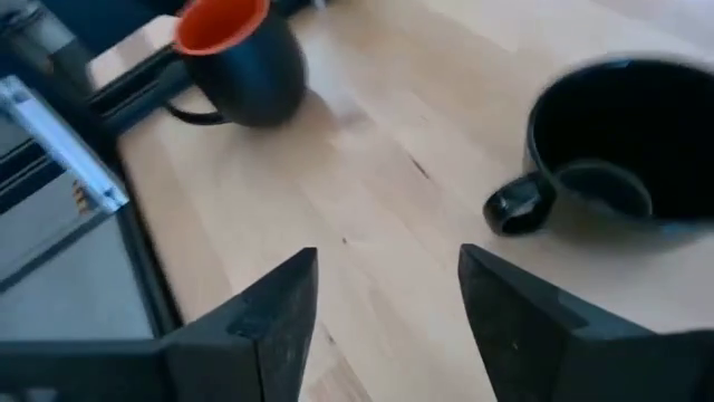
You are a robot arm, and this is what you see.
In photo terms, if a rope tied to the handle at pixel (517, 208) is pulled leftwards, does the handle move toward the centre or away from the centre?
Toward the centre
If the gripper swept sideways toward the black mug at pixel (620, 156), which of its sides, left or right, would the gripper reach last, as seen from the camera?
Right
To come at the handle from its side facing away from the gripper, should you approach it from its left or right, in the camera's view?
Right
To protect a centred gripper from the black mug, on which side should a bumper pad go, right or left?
Right
